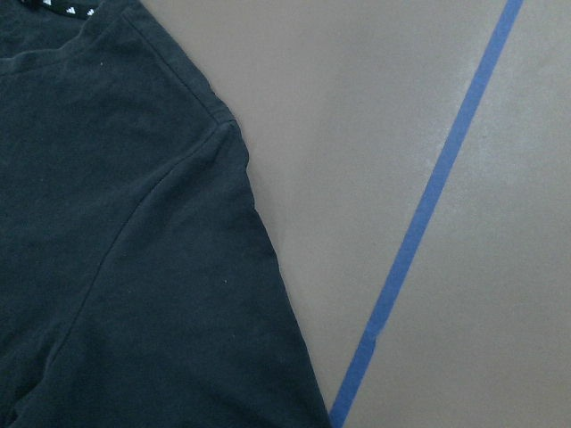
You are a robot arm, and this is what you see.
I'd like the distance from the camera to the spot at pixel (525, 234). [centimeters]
~25.6 centimeters
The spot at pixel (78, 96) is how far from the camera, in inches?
~12.0 inches
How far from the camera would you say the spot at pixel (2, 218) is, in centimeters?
~28.2 centimeters
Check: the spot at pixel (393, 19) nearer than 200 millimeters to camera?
no
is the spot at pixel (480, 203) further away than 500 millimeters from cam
no
